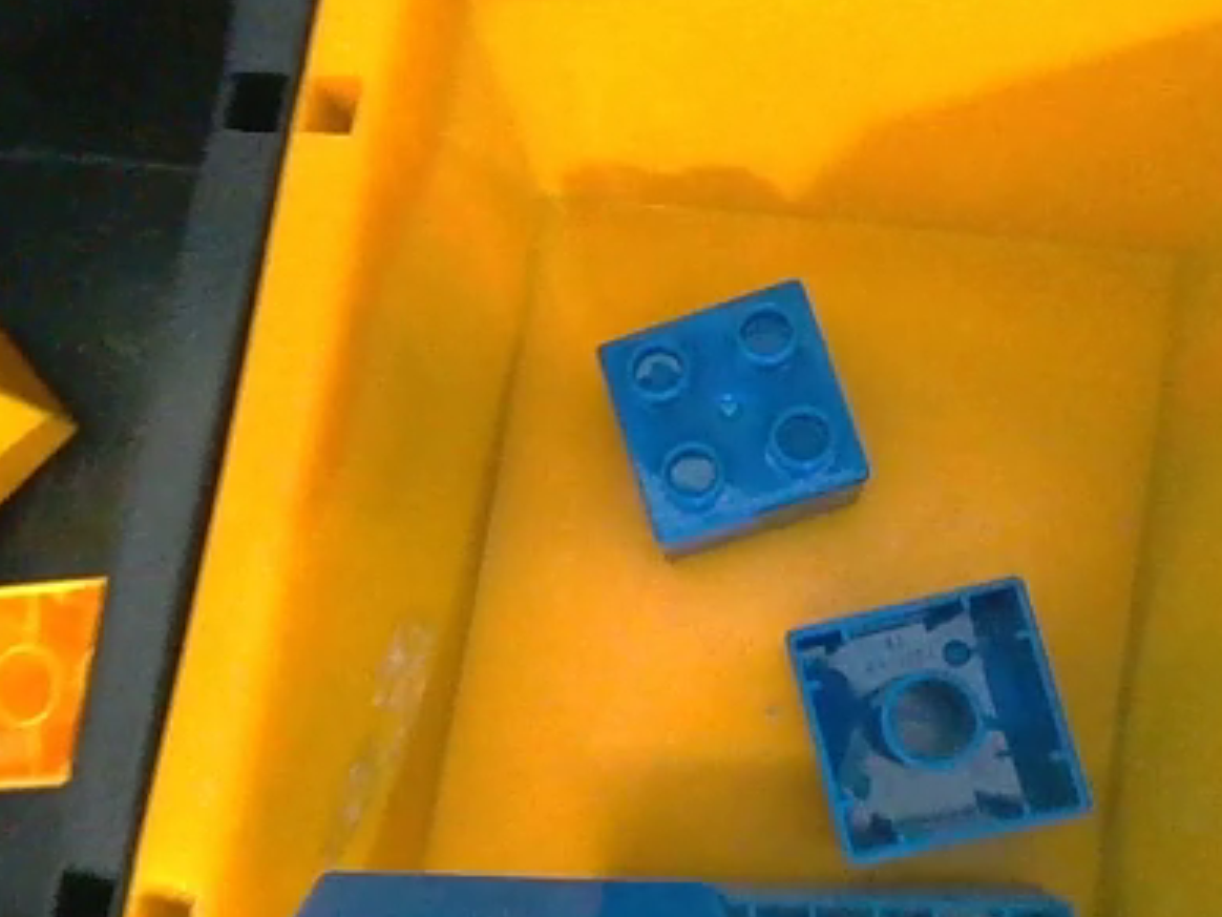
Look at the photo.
* **breadth of the small square blue brick at <933, 710>:** 3.1 cm
* **depth of the yellow-orange bin at <1100, 137>:** 15.4 cm
* **distance between the yellow-orange bin at <1100, 137> and the small square blue brick at <933, 710>:** 7.6 cm
